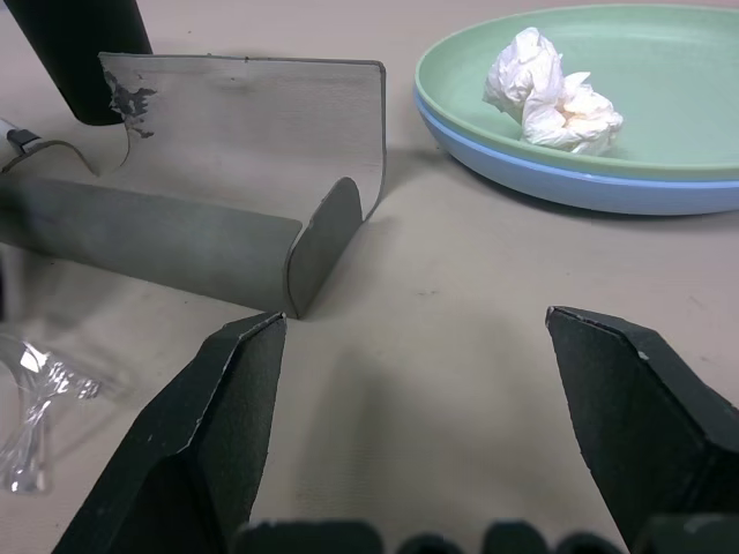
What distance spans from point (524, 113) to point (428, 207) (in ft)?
0.165

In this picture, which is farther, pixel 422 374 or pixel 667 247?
pixel 667 247

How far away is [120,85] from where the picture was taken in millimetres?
220

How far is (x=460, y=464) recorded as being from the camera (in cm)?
11.0

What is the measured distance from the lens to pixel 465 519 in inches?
3.98

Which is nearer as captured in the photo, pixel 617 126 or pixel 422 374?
pixel 422 374

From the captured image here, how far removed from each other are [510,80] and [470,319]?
8.7 cm

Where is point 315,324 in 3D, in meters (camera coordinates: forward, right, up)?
(0.148, -0.016, -0.015)

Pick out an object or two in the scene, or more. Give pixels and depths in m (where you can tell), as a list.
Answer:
- light blue plate [601, 191]: 0.155 m
- mint green plate [648, 139]

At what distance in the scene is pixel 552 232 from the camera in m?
0.170

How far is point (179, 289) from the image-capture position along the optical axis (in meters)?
0.164

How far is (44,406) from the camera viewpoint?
13.3cm

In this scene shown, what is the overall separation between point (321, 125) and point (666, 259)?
0.459 feet

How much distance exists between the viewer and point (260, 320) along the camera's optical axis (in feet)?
0.300

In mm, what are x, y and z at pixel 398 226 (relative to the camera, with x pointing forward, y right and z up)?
(180, 13, 20)

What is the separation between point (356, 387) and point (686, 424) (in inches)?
3.29

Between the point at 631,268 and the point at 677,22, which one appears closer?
the point at 631,268

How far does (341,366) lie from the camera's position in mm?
135
